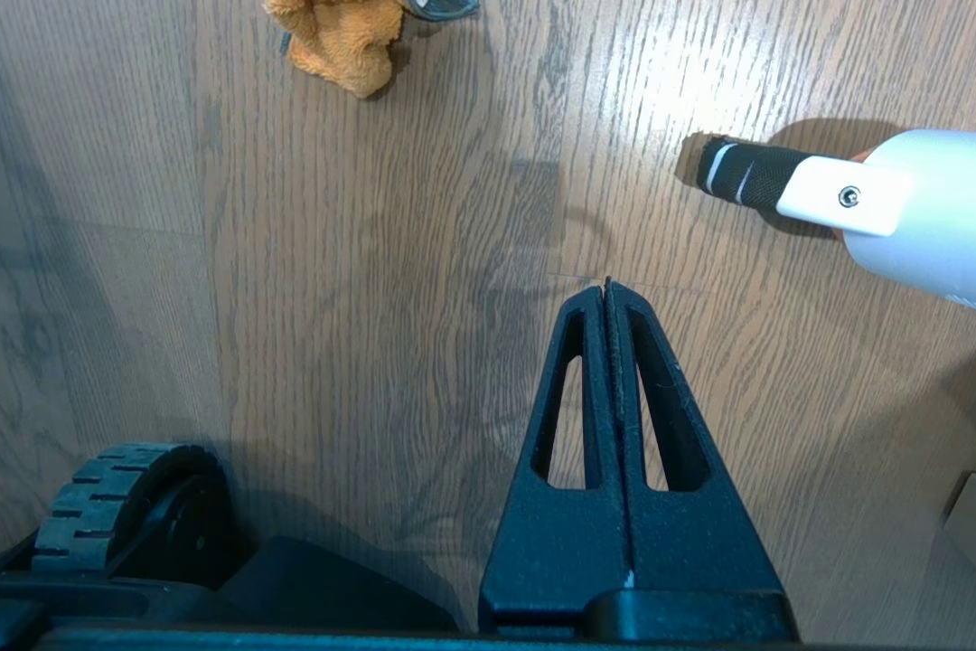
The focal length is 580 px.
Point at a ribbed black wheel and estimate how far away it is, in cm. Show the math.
Pixel: (103, 503)
Endpoints: (82, 466), (138, 531)
Span in the image = sqrt((138 - 82)^2 + (531 - 466)^2) = 86 px
True span ≈ 6.2 cm
Distance from the camera = focal length * true span / span in the image = 580 * 6.2 / 86 = 41.8 cm
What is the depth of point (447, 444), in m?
0.475
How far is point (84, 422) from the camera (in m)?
0.488
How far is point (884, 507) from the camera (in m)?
0.484
